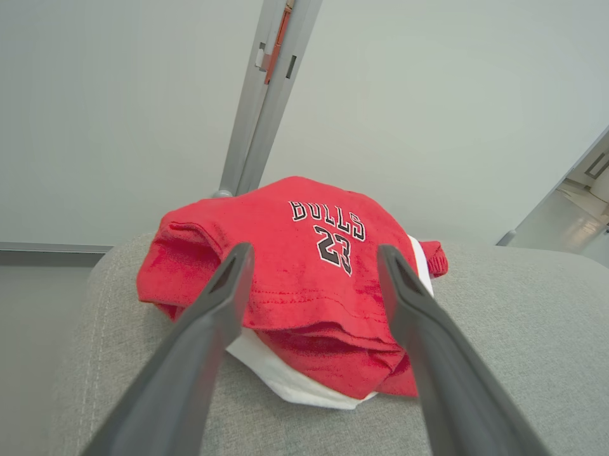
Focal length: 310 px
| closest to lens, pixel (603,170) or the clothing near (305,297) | clothing near (305,297) |
